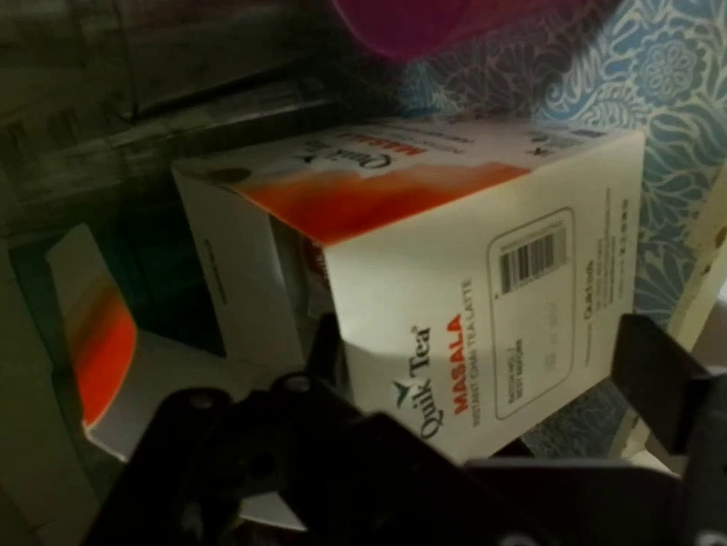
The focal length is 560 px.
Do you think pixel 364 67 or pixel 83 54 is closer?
pixel 83 54

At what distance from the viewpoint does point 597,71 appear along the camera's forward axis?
192mm

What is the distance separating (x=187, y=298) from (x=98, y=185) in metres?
0.079

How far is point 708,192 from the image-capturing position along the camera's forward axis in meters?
0.174

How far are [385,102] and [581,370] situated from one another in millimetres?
179

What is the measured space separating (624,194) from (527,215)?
1.90 inches

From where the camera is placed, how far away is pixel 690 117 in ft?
0.563

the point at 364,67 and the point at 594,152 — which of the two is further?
the point at 364,67

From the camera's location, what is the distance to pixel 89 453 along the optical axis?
0.939ft

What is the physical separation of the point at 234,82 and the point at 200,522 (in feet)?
0.695

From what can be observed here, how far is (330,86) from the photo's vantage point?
347 millimetres

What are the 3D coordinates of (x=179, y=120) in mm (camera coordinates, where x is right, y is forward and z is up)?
(-102, 312, 85)

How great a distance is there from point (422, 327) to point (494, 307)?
0.028 metres

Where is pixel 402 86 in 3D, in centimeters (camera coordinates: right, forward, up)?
(2.0, 28.7, 9.6)

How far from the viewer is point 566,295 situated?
7.26 inches

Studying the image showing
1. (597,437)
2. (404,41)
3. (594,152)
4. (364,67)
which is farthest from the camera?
(364,67)

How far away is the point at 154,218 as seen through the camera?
13.86 inches

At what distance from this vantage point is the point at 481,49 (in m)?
0.234

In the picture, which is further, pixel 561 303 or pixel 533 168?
pixel 561 303

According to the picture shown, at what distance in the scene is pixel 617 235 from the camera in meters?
0.192

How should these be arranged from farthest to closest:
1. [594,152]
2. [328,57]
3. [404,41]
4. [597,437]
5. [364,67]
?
1. [364,67]
2. [328,57]
3. [597,437]
4. [594,152]
5. [404,41]

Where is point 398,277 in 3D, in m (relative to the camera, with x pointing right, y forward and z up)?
(0.009, 0.143, -0.001)

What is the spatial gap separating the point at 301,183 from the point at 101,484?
0.702ft
